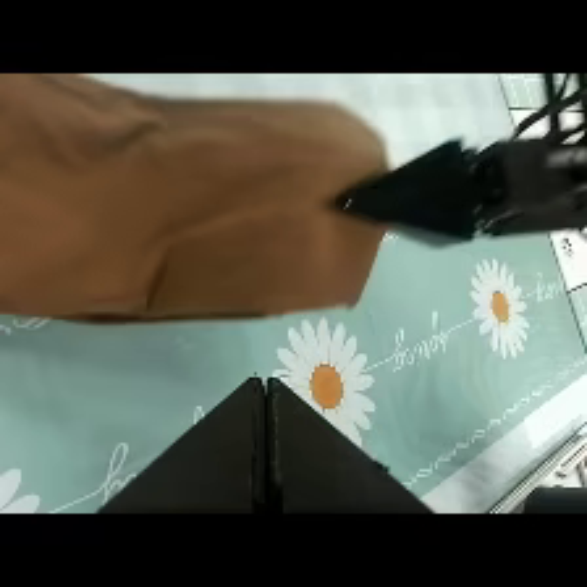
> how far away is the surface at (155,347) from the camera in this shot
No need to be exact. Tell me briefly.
The surface at (155,347) has a depth from the camera of 44cm.
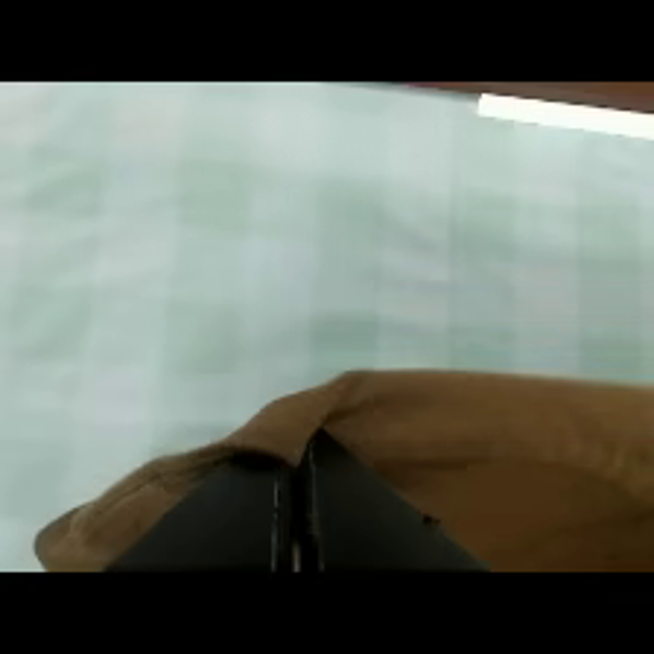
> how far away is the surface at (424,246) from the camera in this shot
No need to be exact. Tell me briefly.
The surface at (424,246) has a depth from the camera of 40cm.
